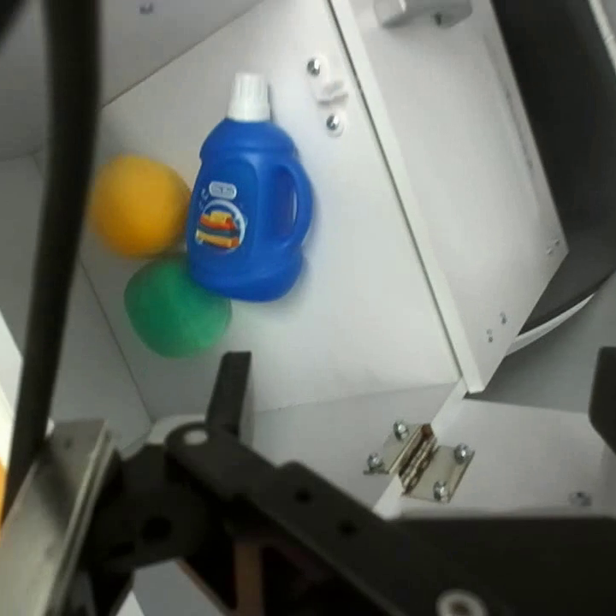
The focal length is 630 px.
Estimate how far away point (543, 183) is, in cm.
56.0
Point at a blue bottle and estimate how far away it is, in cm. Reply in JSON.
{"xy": [247, 204], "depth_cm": 34.5}
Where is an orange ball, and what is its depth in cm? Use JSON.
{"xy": [140, 204], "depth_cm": 37.2}
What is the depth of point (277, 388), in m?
0.431
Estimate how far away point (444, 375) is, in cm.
36.8
